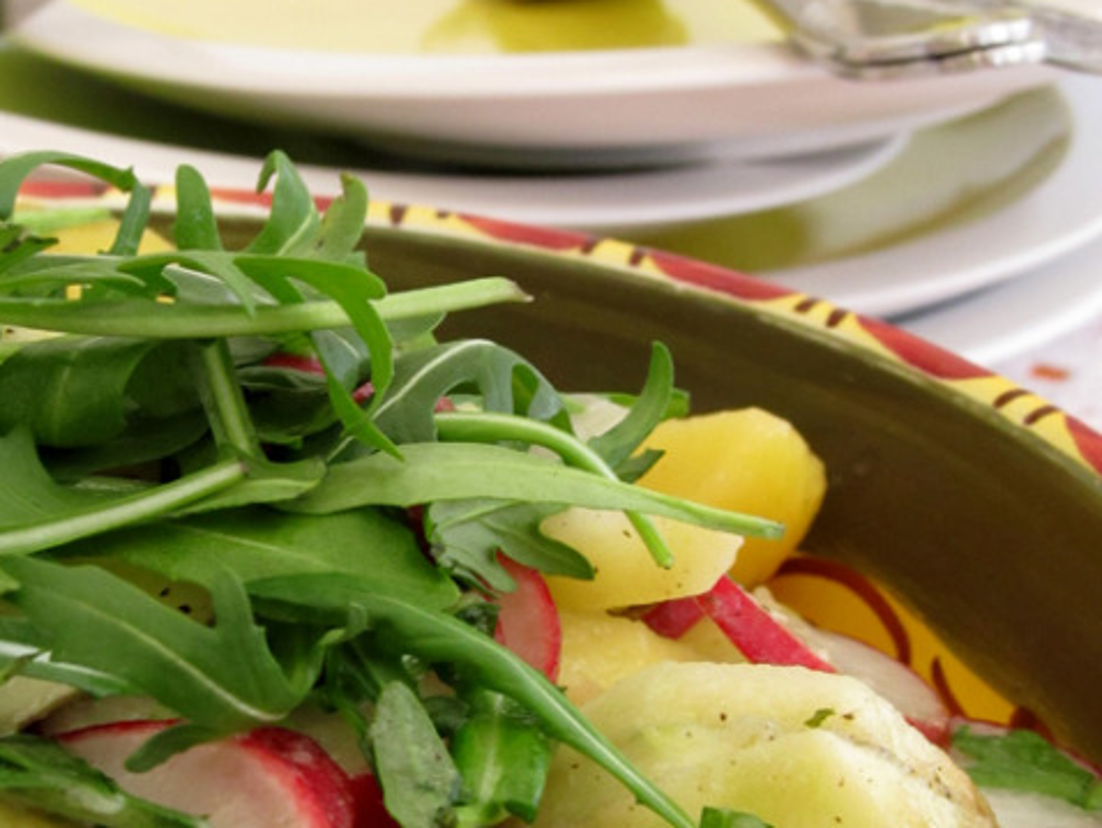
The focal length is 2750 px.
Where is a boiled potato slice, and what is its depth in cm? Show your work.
Location: (764, 773)
Edge pixels: (547, 783), (971, 783)
Span in pixels = 971 - 547 = 424 px
Physical span ~ 4.0 cm
Depth = focal length * physical span / span in pixels = 2750 * 4.0 / 424 = 25.9 cm
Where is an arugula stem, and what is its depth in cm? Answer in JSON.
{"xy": [227, 317], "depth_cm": 25.4}
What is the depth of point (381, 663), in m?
0.250
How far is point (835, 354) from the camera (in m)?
0.339
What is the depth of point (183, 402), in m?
0.264
